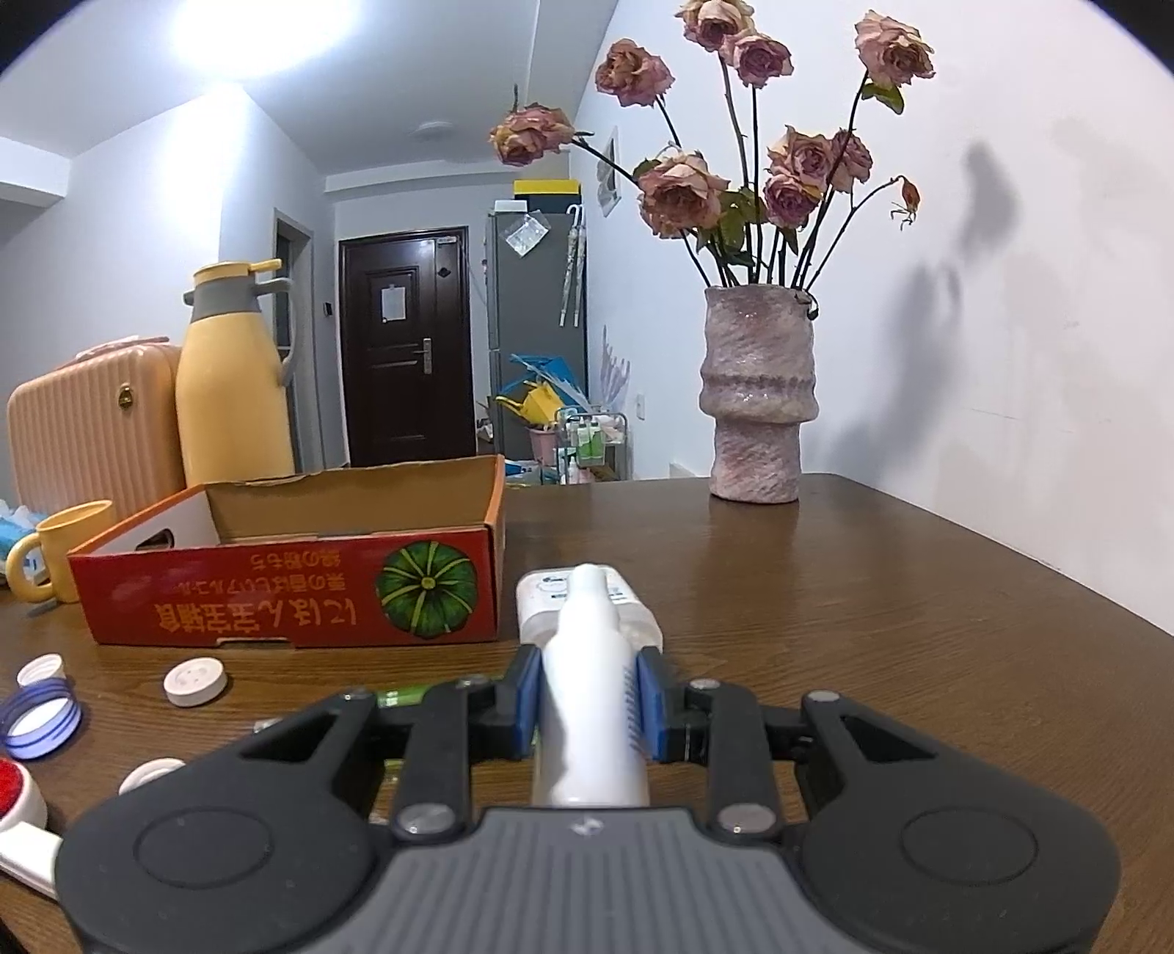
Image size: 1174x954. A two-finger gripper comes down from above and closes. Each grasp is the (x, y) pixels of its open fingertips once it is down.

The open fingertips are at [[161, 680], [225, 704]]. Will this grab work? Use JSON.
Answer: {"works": true}

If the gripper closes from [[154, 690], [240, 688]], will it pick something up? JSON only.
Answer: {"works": true}

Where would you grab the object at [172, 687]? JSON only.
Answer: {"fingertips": [[161, 676], [240, 696]]}

